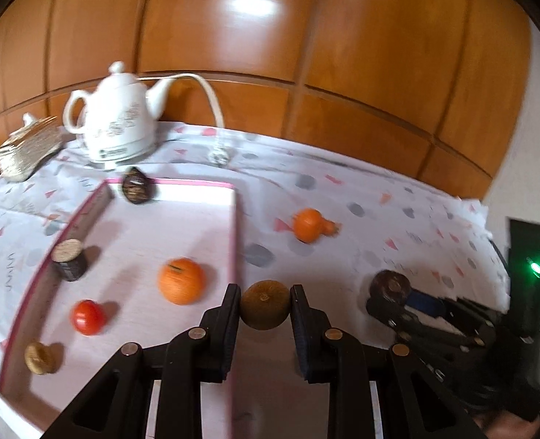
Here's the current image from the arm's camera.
What's the camera's distance to the spot at column 440, row 134 (mm)? -> 440mm
Is it the case that the spot at column 383, row 79 lies farther from the camera than the spot at column 268, row 323? Yes or no? -> yes
Tell me the distance from the viewpoint to the spot at column 257, row 137. Give it in mm. -> 448mm
Compute the depth of the spot at column 180, row 172 in camera coordinates. Give it in mm. -> 319mm
Which one is deeper in the image, the spot at column 220, row 349 or the spot at column 379, row 177? -> the spot at column 379, row 177
Say how far the spot at column 383, row 79 is from the spot at column 268, row 323. Give it in mm. -> 526mm
